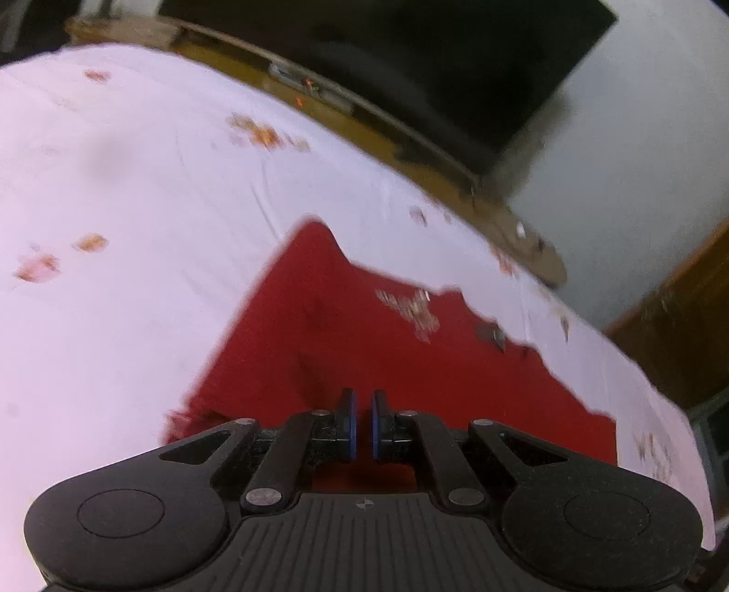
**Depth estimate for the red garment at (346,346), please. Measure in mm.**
Roughly 214 mm from the viewpoint.

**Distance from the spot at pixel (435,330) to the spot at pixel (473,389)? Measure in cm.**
That's roughly 6.3 cm.

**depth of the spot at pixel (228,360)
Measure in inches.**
6.6 in from the camera.

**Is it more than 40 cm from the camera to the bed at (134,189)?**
No.

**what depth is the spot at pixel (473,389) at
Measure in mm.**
I'd say 257 mm.

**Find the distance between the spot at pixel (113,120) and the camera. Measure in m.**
The camera is 0.248 m from the spot at pixel (113,120).

